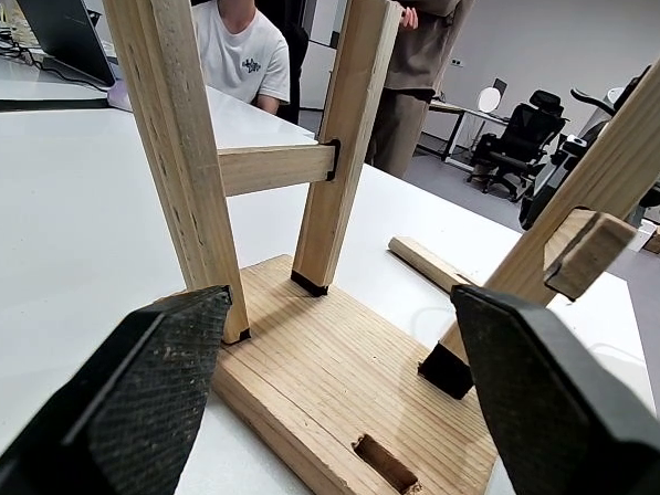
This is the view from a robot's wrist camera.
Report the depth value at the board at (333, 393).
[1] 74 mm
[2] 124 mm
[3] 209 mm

3

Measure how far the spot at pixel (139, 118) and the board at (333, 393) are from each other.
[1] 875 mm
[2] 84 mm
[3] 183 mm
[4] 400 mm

3

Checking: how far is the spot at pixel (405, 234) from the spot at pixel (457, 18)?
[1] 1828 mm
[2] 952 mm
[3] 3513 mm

2

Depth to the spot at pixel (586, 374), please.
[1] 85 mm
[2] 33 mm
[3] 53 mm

3

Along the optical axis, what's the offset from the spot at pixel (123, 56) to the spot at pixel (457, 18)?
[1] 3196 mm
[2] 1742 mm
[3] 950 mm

3

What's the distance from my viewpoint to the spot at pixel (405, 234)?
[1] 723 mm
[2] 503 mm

2

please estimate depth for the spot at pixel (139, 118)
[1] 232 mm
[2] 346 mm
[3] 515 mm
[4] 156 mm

4

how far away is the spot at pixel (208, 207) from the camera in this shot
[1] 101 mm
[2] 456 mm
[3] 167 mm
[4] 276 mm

3

